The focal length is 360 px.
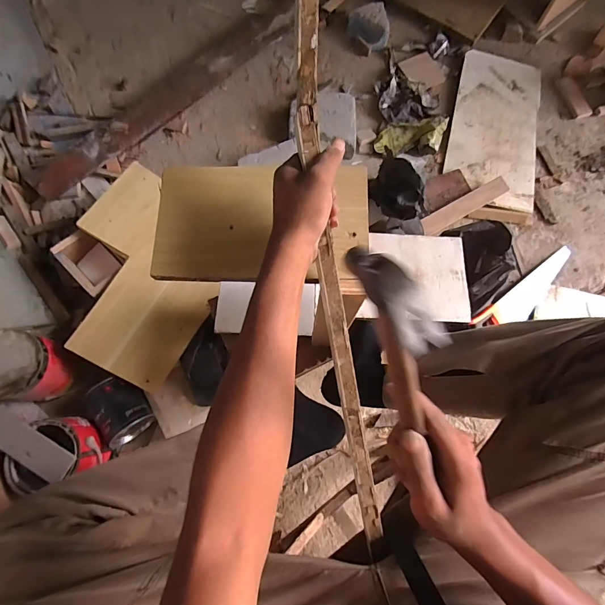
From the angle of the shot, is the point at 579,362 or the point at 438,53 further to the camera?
the point at 438,53

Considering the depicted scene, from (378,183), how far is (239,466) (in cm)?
94.5

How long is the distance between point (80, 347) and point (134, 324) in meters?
0.123

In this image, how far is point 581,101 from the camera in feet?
3.744

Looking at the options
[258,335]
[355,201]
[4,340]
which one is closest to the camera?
[258,335]

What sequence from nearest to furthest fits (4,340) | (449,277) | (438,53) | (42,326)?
1. (449,277)
2. (4,340)
3. (42,326)
4. (438,53)

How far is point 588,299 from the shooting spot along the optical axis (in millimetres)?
954

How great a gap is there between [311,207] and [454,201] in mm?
884

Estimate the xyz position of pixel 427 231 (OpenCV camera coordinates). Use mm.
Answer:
(368, -208, 1059)

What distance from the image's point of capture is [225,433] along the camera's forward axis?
282mm

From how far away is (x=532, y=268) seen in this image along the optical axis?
1027 mm

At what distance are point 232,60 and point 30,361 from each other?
1094 mm

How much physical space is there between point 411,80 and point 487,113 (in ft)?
0.869

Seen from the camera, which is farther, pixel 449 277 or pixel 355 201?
pixel 449 277

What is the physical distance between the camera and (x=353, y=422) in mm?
409

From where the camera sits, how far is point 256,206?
434mm

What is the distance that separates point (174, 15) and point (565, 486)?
1709 mm

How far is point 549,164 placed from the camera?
1.108 metres

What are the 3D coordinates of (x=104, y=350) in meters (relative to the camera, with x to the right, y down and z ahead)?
(-0.461, 0.112, 0.839)

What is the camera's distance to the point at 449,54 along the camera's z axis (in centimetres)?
120.1

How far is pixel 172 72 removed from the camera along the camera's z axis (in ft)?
3.861

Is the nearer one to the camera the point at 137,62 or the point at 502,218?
the point at 502,218

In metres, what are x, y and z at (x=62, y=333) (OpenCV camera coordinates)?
(-0.641, 0.084, 0.961)
